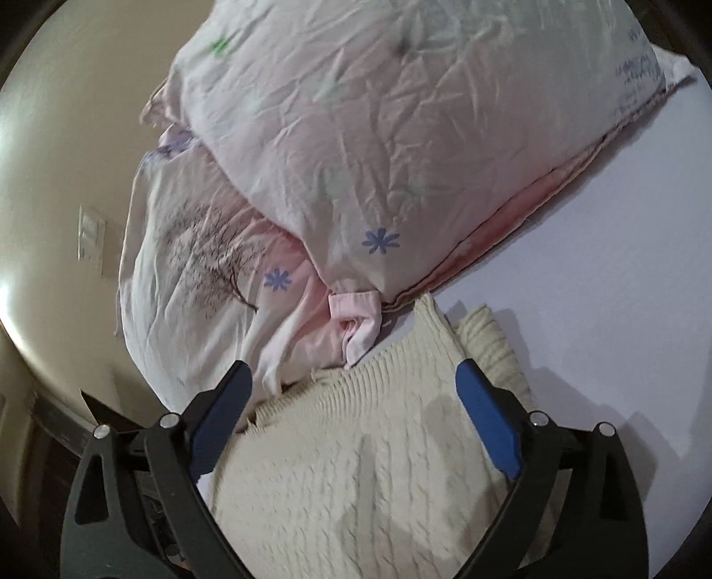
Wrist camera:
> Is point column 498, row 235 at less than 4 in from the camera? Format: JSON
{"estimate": false}
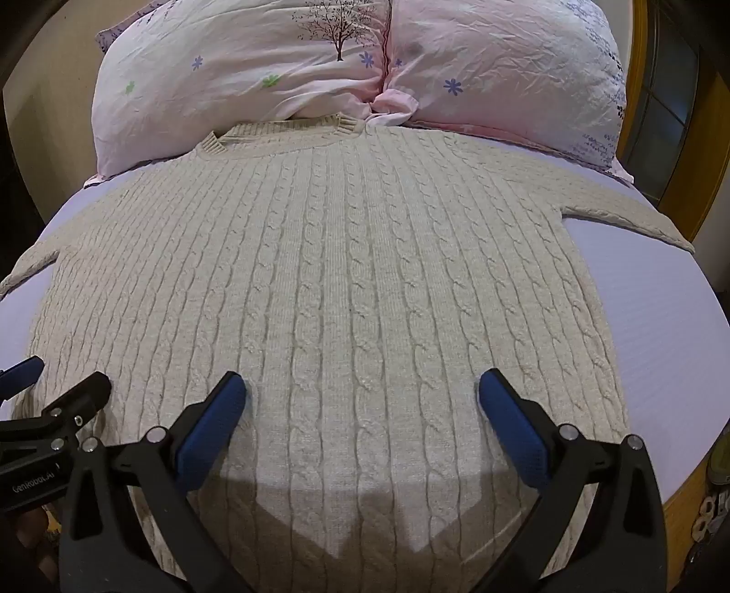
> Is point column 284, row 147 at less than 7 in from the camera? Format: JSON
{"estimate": false}
